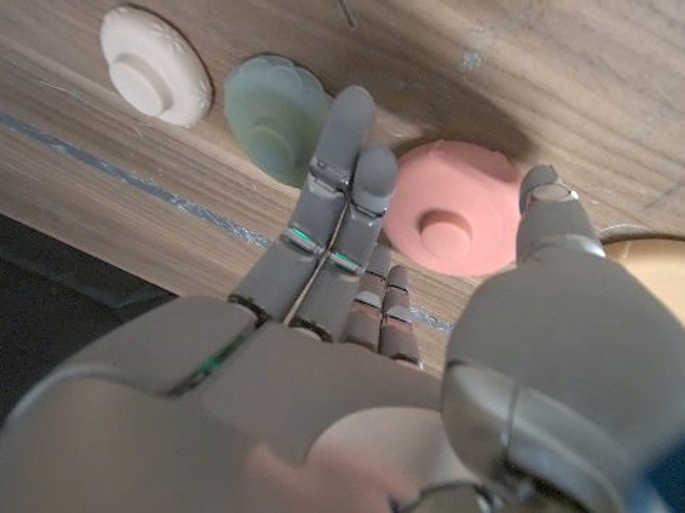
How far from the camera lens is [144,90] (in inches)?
6.72

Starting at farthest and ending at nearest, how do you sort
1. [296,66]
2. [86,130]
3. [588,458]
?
[86,130] > [296,66] > [588,458]

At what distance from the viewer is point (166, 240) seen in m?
0.37

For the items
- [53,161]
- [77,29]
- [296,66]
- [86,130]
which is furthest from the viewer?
[53,161]

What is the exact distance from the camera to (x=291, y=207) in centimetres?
23.5

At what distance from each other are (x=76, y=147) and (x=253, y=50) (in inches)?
8.50

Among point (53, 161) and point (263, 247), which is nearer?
point (263, 247)

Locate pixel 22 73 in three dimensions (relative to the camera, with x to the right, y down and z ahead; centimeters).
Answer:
(-20.6, -11.0, 24.6)

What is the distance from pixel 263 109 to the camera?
157mm

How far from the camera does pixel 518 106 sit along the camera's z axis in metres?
0.12

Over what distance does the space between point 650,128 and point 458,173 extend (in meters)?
0.07

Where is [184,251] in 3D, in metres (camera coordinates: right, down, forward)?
(-0.165, -0.004, 0.371)

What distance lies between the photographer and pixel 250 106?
0.521 ft

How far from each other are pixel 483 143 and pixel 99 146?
0.28 metres

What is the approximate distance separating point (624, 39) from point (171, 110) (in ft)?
0.65

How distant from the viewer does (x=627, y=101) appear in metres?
0.10

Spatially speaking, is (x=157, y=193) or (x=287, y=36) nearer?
(x=287, y=36)

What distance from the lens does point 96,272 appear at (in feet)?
1.65

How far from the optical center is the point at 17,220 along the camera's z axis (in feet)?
1.67

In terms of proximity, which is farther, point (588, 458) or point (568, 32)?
point (568, 32)

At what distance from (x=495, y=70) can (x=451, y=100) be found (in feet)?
0.07

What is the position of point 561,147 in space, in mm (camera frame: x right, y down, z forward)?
(94, -43, 126)

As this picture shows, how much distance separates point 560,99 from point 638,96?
0.03 metres
